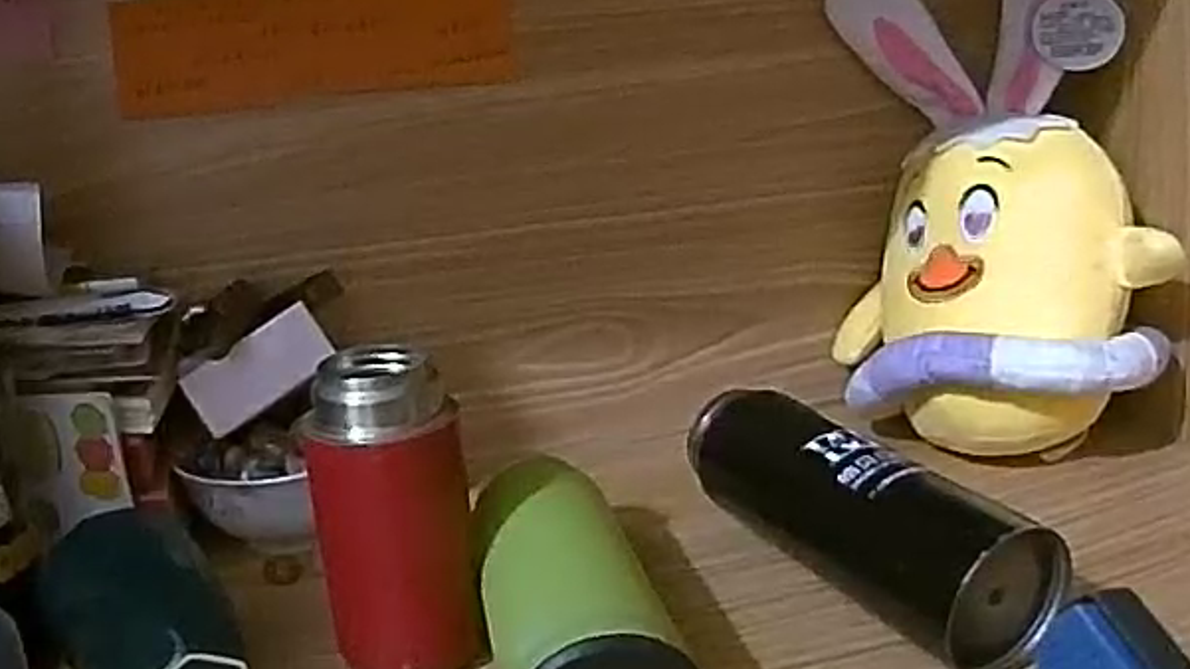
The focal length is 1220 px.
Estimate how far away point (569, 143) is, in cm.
66.6
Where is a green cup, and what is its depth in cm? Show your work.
Location: (583, 628)
Edge pixels: (489, 647), (670, 611)
Span in pixels = √((670 − 489)² + (647 − 611)²) = 185 px
True span ≈ 6.3 cm
Depth = focal length × true span ÷ span in pixels = 1220 × 6.3 ÷ 185 = 41.5 cm
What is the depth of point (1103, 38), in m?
0.607
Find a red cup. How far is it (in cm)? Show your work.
Location: (389, 543)
Edge pixels: (314, 526), (469, 506)
Span in pixels = √((469 − 314)² + (526 − 506)²) = 156 px
True span ≈ 6.0 cm
Depth = focal length × true span ÷ span in pixels = 1220 × 6.0 ÷ 156 = 46.9 cm
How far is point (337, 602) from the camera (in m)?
0.467
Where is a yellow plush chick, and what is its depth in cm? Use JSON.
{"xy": [1008, 321], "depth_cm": 56.3}
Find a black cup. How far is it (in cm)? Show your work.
Location: (880, 533)
Edge pixels: (833, 586), (914, 464)
Span in pixels = √((914 − 833)² + (586 − 464)²) = 146 px
True span ≈ 5.9 cm
Depth = focal length × true span ÷ span in pixels = 1220 × 5.9 ÷ 146 = 49.3 cm
